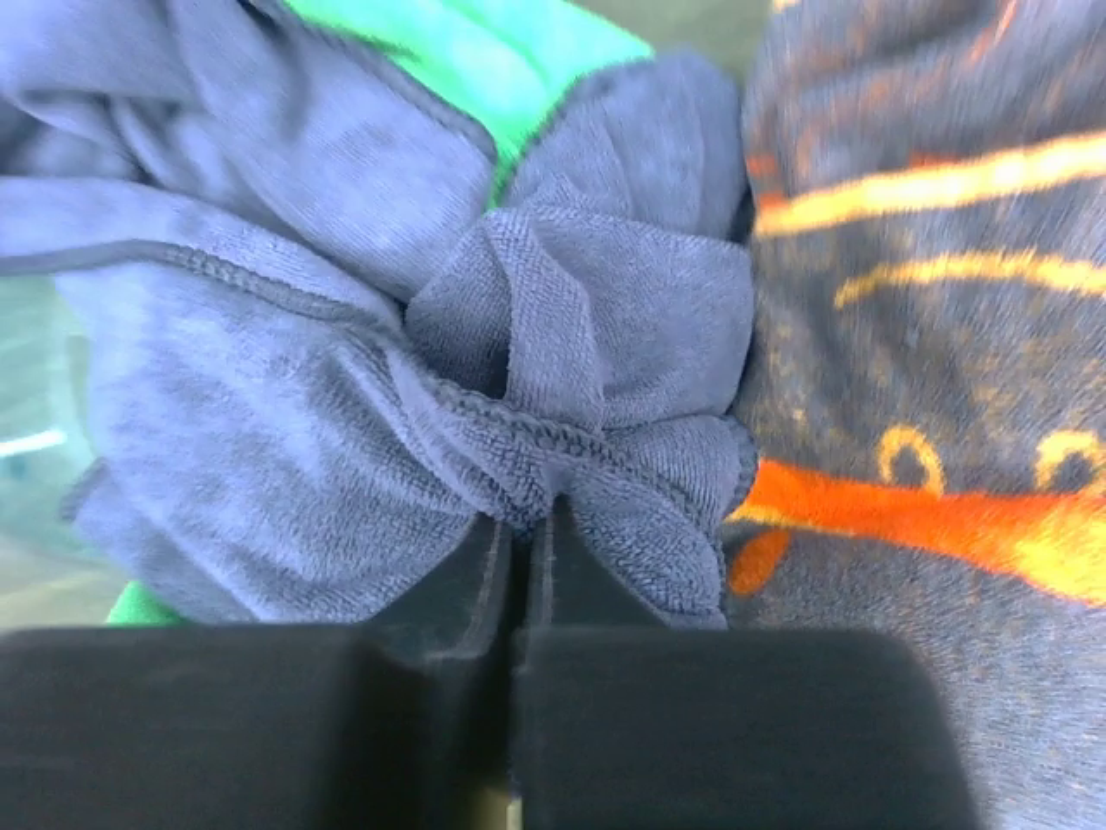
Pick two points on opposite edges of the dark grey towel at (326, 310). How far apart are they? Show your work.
True span: about 18.3 cm
Edge pixels: (75, 308), (751, 315)
Span in pixels = sqrt((751 - 75)^2 + (315 - 308)^2) = 676 px
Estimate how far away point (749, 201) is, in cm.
17.4
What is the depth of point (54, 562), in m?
0.231
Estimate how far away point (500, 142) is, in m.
0.168
